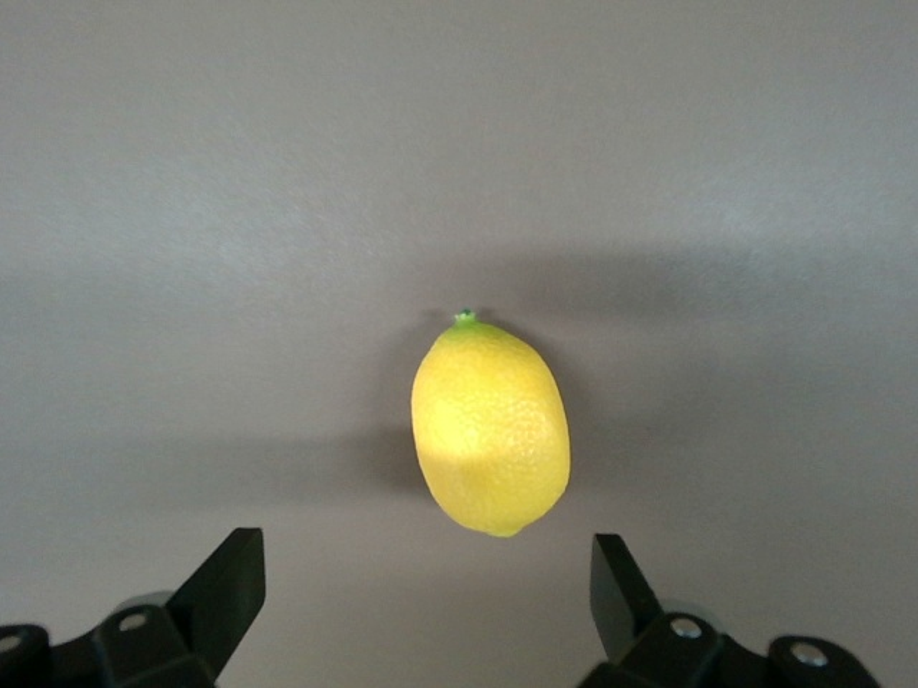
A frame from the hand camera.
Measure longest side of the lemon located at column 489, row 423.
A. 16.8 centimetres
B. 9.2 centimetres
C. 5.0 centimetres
B. 9.2 centimetres
